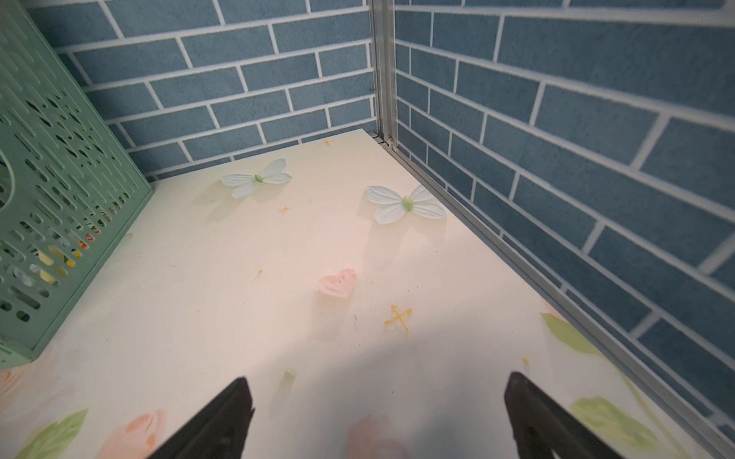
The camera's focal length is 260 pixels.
Looking through the camera, the point at <307, 254> is about 282 mm away.
The camera sees the point at <159, 190> at a depth of 409 mm.
From the viewpoint of this photo, the point at <412, 444> is 159 mm away.
Of the point at <425, 397> and the point at <312, 322>, the more distant from the viewpoint is the point at <312, 322>.
The estimated depth of the point at <614, 23> from the camera is 170 mm.
